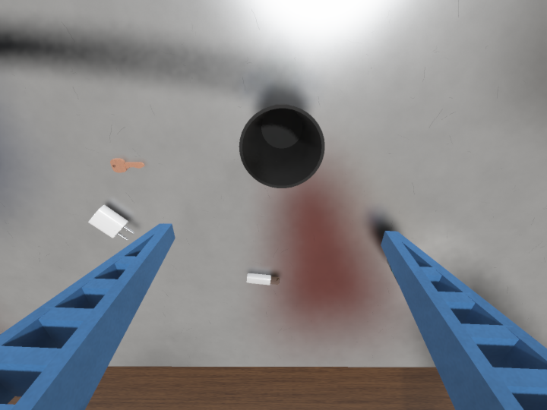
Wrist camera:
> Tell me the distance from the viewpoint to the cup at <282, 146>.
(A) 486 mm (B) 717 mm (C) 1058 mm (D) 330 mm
(D) 330 mm
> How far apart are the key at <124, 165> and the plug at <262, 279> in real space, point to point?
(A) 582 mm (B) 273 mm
(B) 273 mm
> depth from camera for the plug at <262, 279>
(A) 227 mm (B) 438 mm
(B) 438 mm
